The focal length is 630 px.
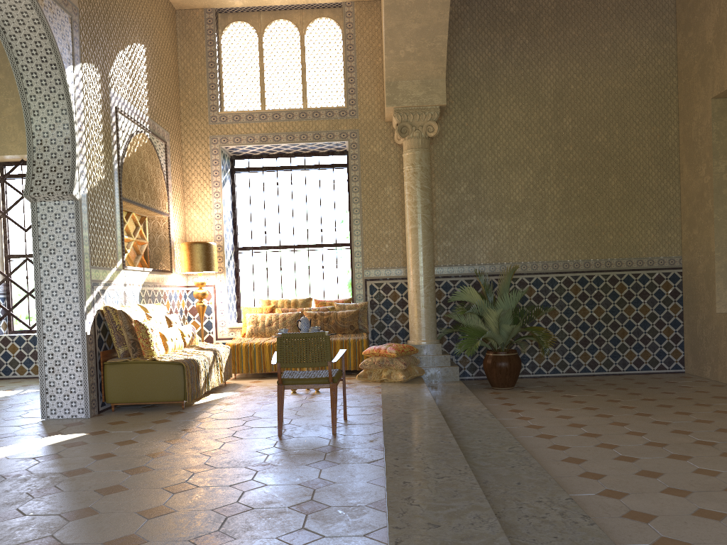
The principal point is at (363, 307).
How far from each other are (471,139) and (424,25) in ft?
9.11

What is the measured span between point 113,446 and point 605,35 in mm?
12738

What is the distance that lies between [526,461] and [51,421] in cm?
646

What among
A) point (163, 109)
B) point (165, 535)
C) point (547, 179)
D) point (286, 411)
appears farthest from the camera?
point (547, 179)

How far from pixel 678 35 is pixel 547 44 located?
9.11ft

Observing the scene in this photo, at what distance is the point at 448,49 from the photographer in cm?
1365

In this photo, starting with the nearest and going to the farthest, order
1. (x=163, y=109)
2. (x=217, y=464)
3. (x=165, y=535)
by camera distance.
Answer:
(x=165, y=535)
(x=217, y=464)
(x=163, y=109)

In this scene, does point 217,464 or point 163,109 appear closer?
point 217,464

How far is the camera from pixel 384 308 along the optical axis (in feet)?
45.3

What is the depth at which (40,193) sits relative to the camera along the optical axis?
8717 mm

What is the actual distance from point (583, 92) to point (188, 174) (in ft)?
28.9

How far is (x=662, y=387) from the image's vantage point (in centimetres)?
1195

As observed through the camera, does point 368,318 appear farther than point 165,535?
Yes

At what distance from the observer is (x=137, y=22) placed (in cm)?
1142

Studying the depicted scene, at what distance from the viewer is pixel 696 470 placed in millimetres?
6659

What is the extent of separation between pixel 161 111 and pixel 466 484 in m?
10.3

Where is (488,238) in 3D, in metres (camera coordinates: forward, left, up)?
(13.74, -2.72, 1.50)

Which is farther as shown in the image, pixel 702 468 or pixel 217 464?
pixel 702 468

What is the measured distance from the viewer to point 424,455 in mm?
6300

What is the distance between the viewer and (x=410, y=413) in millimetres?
8475

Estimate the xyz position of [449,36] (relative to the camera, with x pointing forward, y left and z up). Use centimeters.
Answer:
(1364, -187, 588)

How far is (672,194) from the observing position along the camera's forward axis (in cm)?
1363

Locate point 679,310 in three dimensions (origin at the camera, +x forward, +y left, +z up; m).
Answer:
(13.69, -6.89, -0.06)
